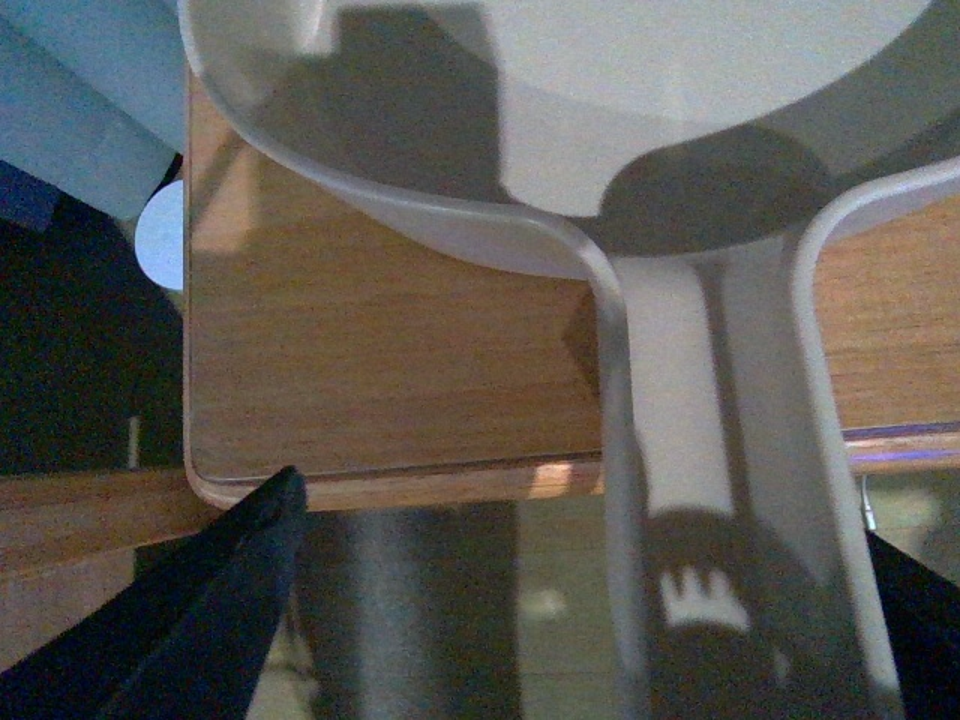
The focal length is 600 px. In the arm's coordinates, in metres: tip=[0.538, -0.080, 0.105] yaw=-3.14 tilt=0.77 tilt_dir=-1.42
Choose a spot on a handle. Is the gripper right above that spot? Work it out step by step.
Handle: pixel (705, 450)
Spot straight below the gripper: (541, 501)
Offset right in the image ~ 0.027 m
Offset up in the image ~ 0.007 m
Image right, in the arm's axes = (cos(yaw), sin(yaw)) = (cos(-3.14), sin(-3.14)) = (-1.000, -0.002)
Image up, in the arm's axes = (-sin(yaw), cos(yaw)) = (0.002, -1.000)
Move = offset right * image right + offset up * image up = 0.027 * (-1.000, -0.002) + 0.007 * (0.002, -1.000) = (-0.027, -0.007) m
Goal = tip + move = (0.538, -0.080) + (-0.027, -0.007) = (0.511, -0.087) m
Distance to move = sqrt((-0.027)**2 + (-0.007)**2) = 0.028 m
Lined up (within 0.02 m)? 0.028 >= 0.02, so no
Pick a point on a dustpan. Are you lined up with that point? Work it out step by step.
Dustpan: pixel (600, 105)
Spot straight below the gripper: (541, 501)
Offset right in the image ~ 0.017 m
Offset up in the image ~ 0.108 m
Image right, in the arm's axes = (cos(yaw), sin(yaw)) = (cos(-3.14), sin(-3.14)) = (-1.000, -0.002)
Image up, in the arm's axes = (-sin(yaw), cos(yaw)) = (0.002, -1.000)
Move = offset right * image right + offset up * image up = 0.017 * (-1.000, -0.002) + 0.108 * (0.002, -1.000) = (-0.017, -0.108) m
Goal = tip + move = (0.538, -0.080) + (-0.017, -0.108) = (0.521, -0.188) m
Distance to move = sqrt((-0.017)**2 + (-0.108)**2) = 0.109 m
Lined up (within 0.02 m)? 0.109 >= 0.02, so no
